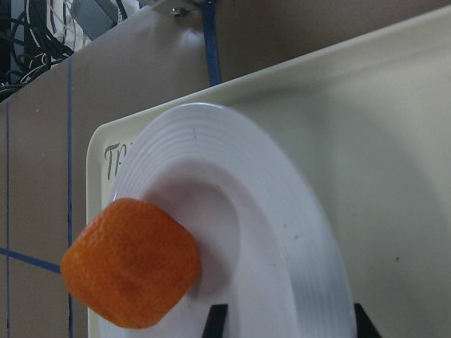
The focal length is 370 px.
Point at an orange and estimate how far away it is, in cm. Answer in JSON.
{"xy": [130, 266], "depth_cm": 18.7}
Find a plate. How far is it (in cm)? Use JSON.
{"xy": [201, 163], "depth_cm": 17.0}
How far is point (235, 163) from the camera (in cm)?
15.0
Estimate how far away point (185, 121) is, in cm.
17.4
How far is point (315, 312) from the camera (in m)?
0.12
